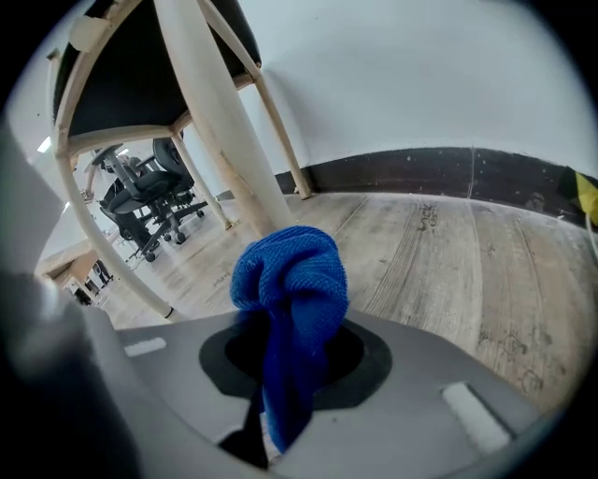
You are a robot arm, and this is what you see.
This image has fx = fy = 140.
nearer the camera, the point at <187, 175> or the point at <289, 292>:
The point at <289, 292>.
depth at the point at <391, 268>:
14cm.
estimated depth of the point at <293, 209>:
39cm.
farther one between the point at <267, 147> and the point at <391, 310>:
The point at <267, 147>.
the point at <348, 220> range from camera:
25cm.
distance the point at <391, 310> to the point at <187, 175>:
112cm.
